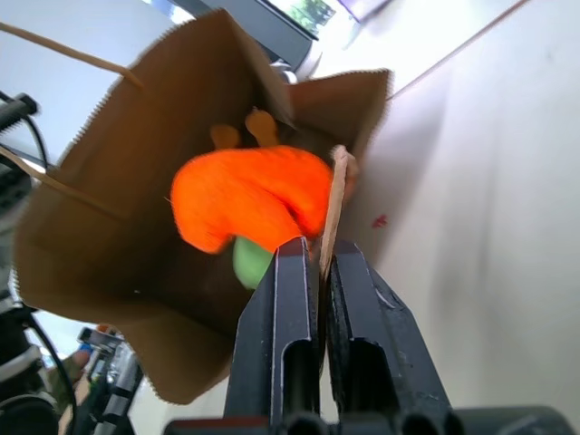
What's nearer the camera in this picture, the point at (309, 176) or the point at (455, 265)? the point at (455, 265)
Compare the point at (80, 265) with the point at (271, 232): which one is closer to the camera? the point at (271, 232)
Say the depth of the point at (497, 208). 15.0cm
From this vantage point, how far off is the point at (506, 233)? 14.1cm
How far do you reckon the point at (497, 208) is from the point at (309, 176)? 9.4cm
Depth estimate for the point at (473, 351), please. 13.0cm
